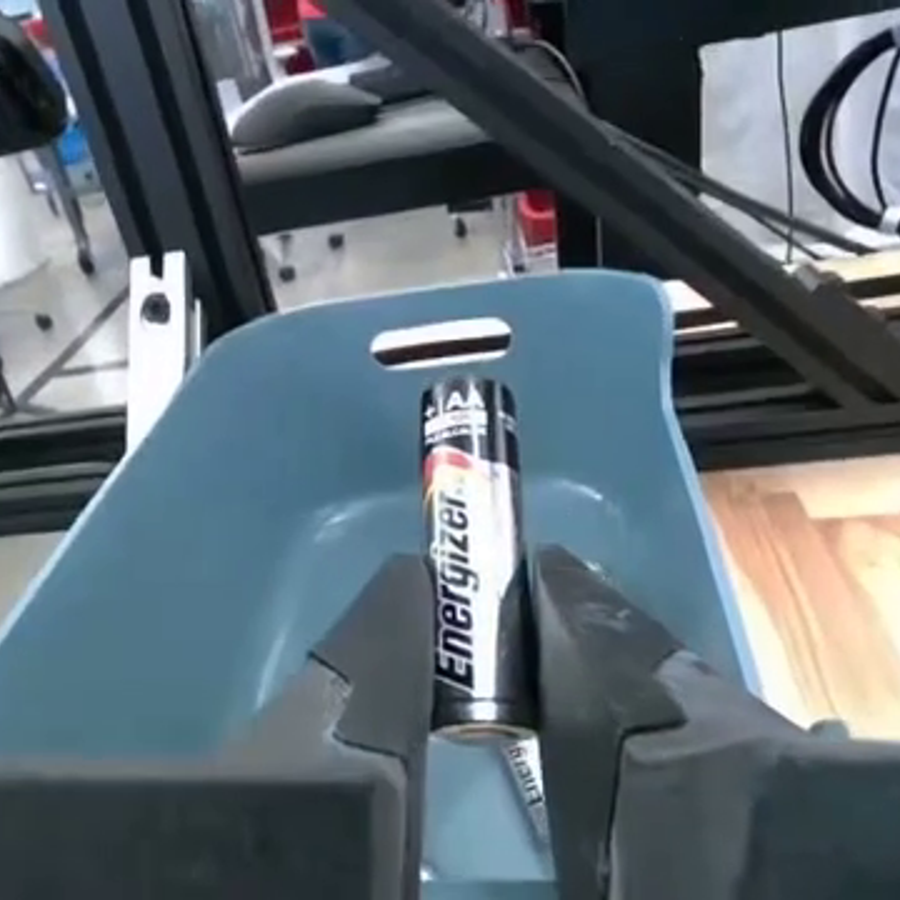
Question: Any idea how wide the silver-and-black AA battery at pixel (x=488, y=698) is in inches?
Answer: 0.5

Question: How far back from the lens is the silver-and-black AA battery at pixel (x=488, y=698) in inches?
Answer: 3.4

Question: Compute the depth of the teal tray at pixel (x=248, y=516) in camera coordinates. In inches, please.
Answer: 10.3

